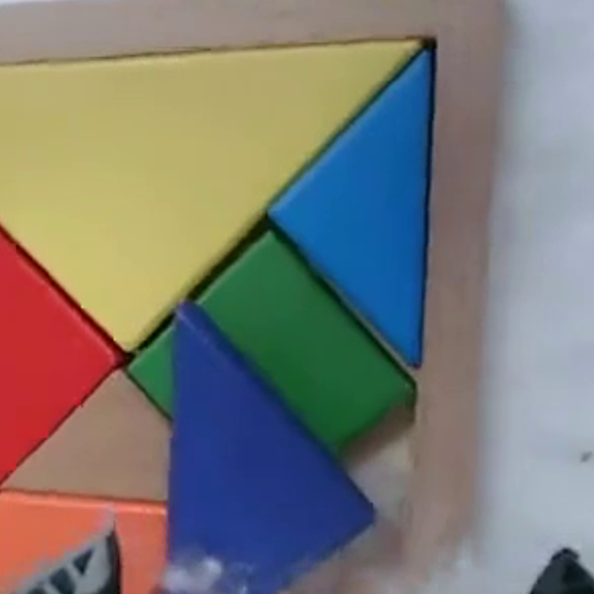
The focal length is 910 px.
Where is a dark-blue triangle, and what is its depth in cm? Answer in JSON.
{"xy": [252, 477], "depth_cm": 15.5}
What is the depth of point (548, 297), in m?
0.150
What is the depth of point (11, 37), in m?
0.158
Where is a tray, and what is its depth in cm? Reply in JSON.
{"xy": [138, 13], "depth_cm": 15.1}
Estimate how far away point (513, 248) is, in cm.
14.8
